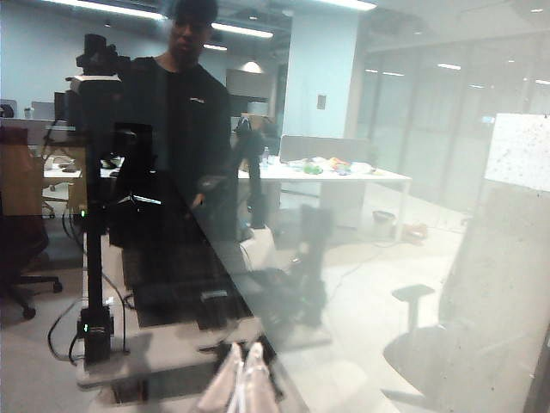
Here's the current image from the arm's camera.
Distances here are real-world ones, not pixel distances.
* **straight-line distance the spot at (117,313) to the spot at (161,302):** 0.14 m.
* **lens-to-spot at (179,366) distance:** 1.03 m.
* **closer: the spot at (130,308) or the spot at (101,336):** The spot at (101,336).
* **the spot at (242,319) or the spot at (142,377) in front:** The spot at (142,377).
* **3D dist the spot at (242,319) to the spot at (179,366):** 0.28 m.
